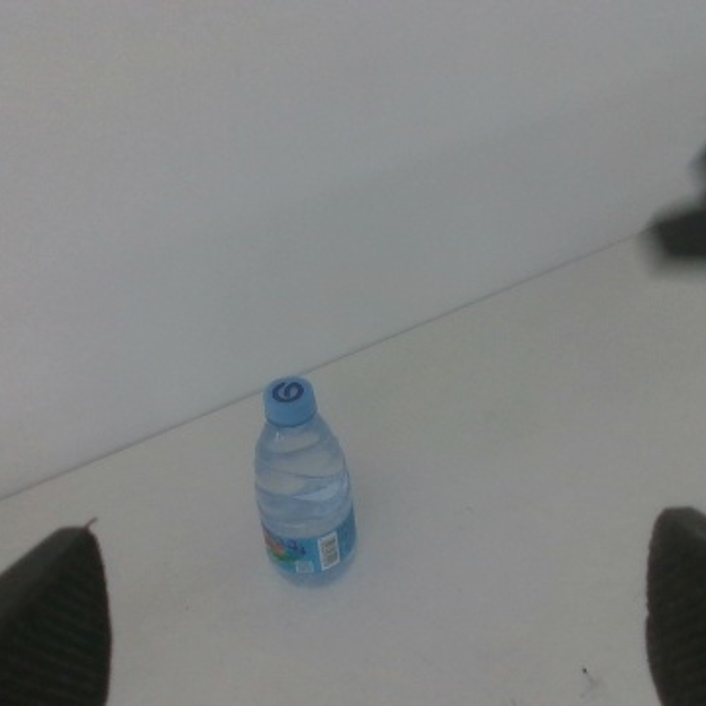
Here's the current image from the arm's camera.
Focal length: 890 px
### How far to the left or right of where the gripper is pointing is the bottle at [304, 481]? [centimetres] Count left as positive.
3.2

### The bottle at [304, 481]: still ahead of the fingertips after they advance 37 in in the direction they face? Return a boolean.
false

